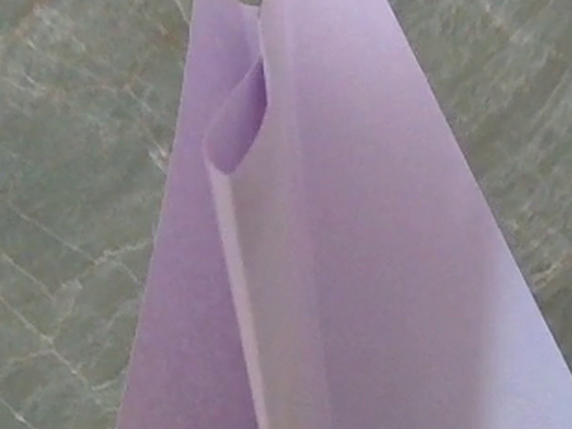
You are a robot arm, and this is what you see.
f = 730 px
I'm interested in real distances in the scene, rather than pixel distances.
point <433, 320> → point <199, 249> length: 0.05 meters
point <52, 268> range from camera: 0.15 meters
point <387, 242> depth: 0.14 meters
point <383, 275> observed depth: 0.14 meters
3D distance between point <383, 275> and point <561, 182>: 0.04 meters
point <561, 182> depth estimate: 0.14 meters
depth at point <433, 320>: 0.14 meters
